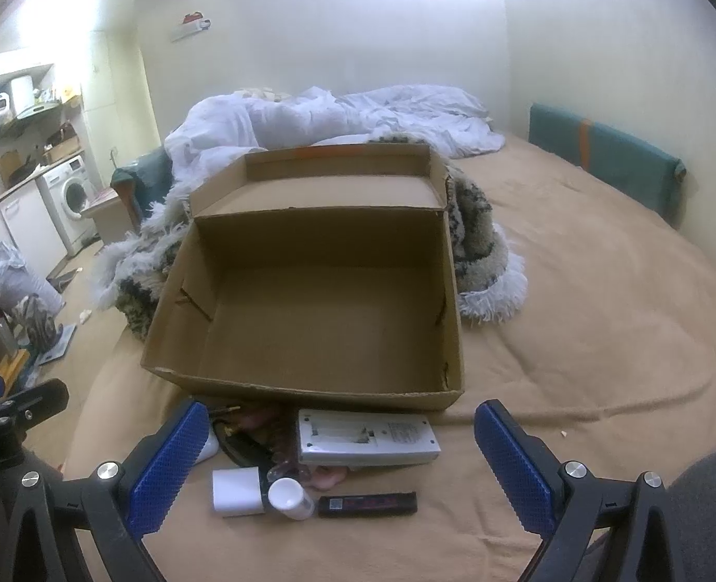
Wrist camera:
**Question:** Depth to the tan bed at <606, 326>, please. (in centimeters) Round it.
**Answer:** 34 centimeters.

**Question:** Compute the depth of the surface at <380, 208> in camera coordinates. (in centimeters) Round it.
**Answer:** 31 centimeters.

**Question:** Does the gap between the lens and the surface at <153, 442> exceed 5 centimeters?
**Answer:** Yes.

